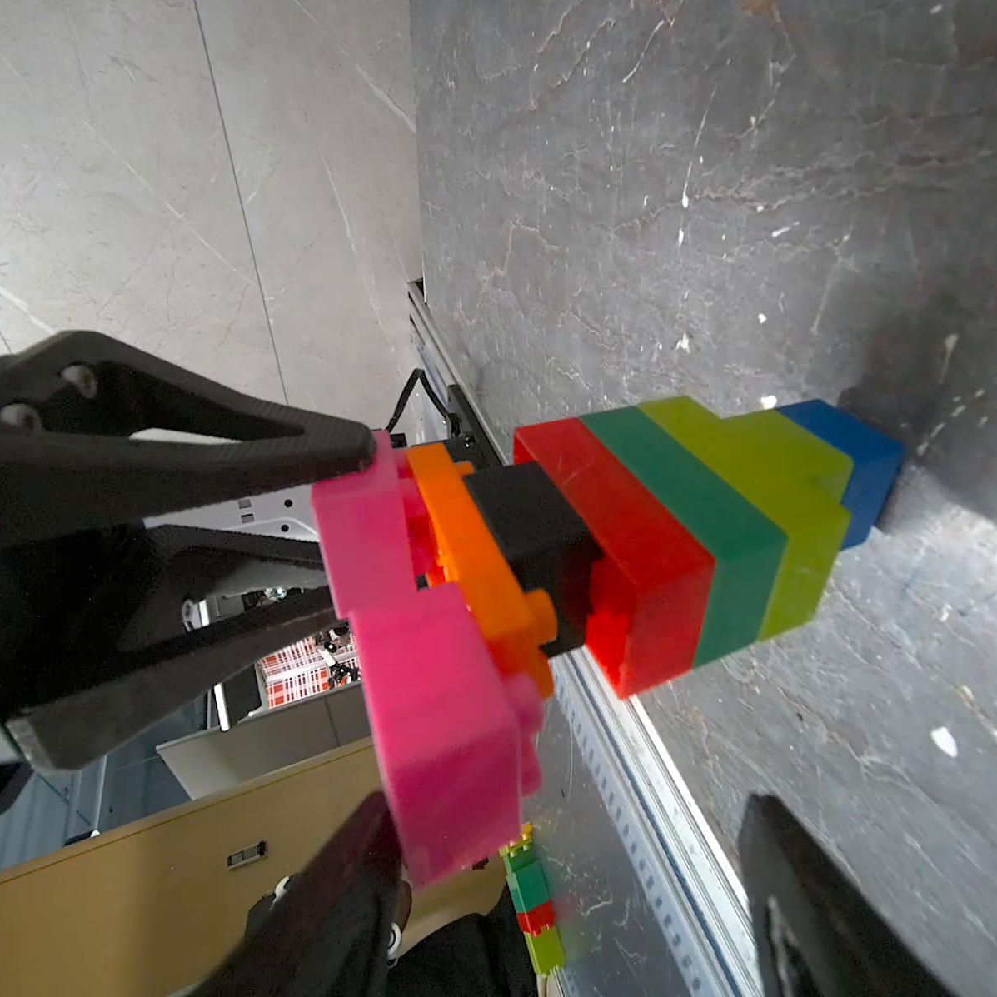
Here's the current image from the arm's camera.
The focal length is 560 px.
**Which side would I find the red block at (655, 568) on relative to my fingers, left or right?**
right

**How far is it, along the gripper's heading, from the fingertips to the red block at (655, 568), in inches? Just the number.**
1.6

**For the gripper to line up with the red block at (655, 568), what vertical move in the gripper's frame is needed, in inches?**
up by 0.8

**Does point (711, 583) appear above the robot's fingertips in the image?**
yes

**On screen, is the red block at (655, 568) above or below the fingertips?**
above

